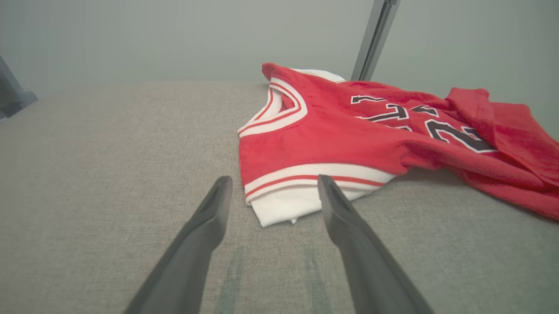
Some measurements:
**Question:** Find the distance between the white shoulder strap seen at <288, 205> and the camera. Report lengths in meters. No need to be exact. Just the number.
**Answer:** 0.16

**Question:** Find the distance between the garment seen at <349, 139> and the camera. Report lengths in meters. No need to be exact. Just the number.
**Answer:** 0.19

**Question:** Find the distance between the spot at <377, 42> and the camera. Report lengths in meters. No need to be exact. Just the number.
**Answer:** 0.61

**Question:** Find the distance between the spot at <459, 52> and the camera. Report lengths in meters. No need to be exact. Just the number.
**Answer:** 0.64

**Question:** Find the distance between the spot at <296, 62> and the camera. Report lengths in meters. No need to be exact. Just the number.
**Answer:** 0.61

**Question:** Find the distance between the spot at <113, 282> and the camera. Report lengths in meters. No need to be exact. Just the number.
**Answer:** 0.13

